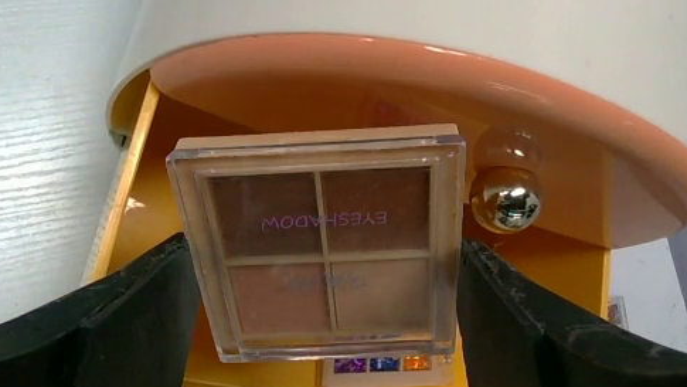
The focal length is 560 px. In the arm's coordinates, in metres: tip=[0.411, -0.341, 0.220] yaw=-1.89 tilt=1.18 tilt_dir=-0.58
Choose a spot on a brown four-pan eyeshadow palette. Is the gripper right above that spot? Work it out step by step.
Brown four-pan eyeshadow palette: at (323, 245)
Where the gripper would land: (327, 249)
Gap right in the image ≈ -0.008 m
Gap up in the image ≈ -0.001 m
Image right, in the arm's axes = (cos(yaw), sin(yaw)) = (cos(-1.89), sin(-1.89)) = (-0.314, -0.949)
Image up, in the arm's axes = (-sin(yaw), cos(yaw)) = (0.949, -0.314)
Move = gap right × image right + gap up × image up = -0.008 × (-0.314, -0.949) + (-0.001) × (0.949, -0.314) = (0.002, 0.008) m
Target = tip + move = (0.411, -0.341) + (0.002, 0.008) = (0.413, -0.333) m
Distance to move = √(0.002² + 0.008²) = 0.008 m
Lined up (within 0.02 m)? 0.008 < 0.02, so yes
